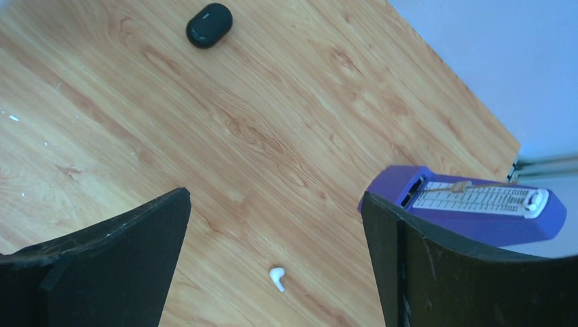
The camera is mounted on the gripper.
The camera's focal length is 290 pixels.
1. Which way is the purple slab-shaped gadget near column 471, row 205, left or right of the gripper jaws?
Right.
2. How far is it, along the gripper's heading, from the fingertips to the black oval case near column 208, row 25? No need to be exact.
About 27 cm.
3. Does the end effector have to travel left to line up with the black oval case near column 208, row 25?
Yep.
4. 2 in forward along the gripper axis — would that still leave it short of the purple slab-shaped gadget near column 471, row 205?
Yep.
